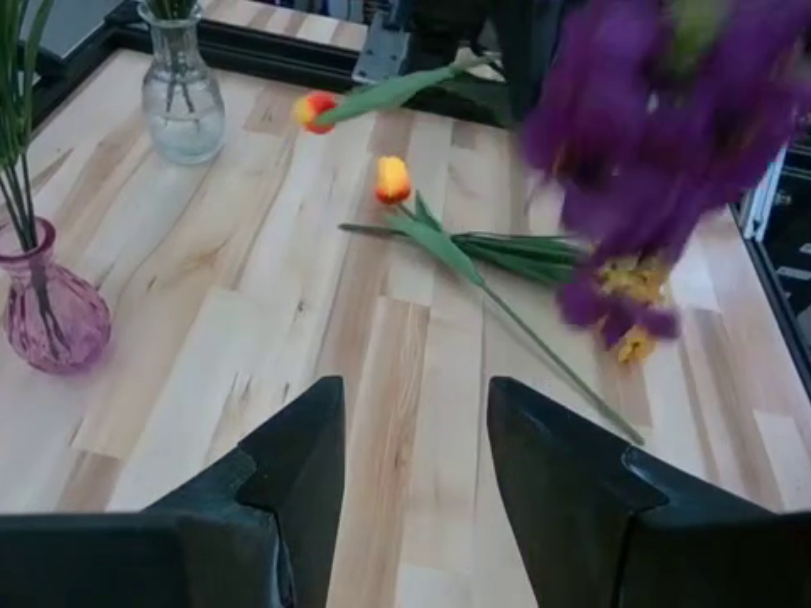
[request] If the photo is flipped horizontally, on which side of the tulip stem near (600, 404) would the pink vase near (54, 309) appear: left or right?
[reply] right
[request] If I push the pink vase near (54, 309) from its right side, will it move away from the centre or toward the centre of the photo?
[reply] away from the centre
